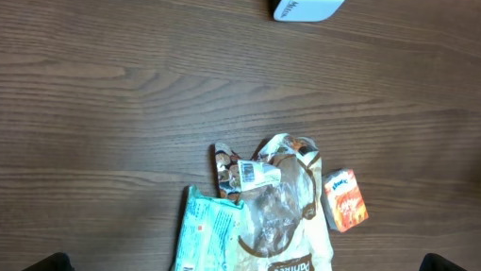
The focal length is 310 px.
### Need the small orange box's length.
8.0 centimeters

